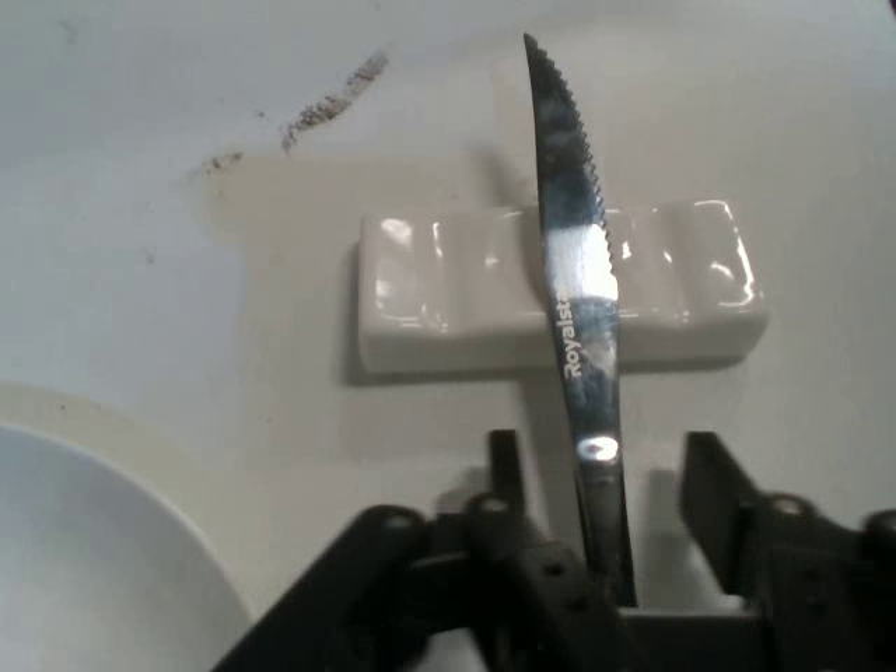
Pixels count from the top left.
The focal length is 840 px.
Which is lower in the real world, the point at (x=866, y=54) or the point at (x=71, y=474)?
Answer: The point at (x=866, y=54) is lower.
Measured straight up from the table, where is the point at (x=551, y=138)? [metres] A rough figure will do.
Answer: Its height is 0.04 m.
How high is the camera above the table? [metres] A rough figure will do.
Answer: The camera is at 0.21 m.
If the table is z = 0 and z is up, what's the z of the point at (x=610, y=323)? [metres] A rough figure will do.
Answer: Its height is 0.02 m.
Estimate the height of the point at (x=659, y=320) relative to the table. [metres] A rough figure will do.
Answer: Its height is 0.02 m.
